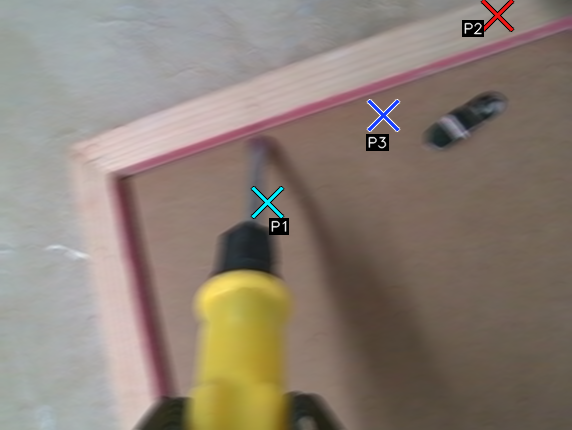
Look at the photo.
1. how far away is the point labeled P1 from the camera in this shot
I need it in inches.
Its depth is about 6.4 inches.
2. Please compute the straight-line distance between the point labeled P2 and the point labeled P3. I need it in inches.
1.6 inches or so.
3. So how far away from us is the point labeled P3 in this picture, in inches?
6.4 inches.
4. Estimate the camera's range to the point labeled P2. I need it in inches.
6.1 inches or so.
